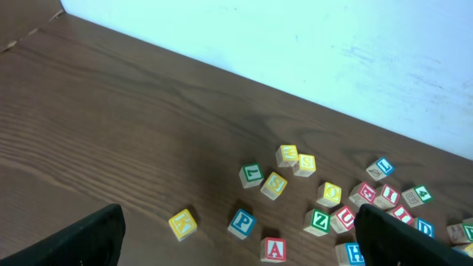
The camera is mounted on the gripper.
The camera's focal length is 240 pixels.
Find the gripper displacement, left-right and up-down in the camera view, that aligns it with the wooden block at pixel column 273, row 244. -> Right by 5.1 cm and down by 22.4 cm.
From the tips of the fingers, how far is it to the cube at pixel column 380, row 169? -> 44.5 cm.
would 9 cm of forward travel leave the gripper short of the wooden block at pixel column 273, row 244
Return a boolean. -> True
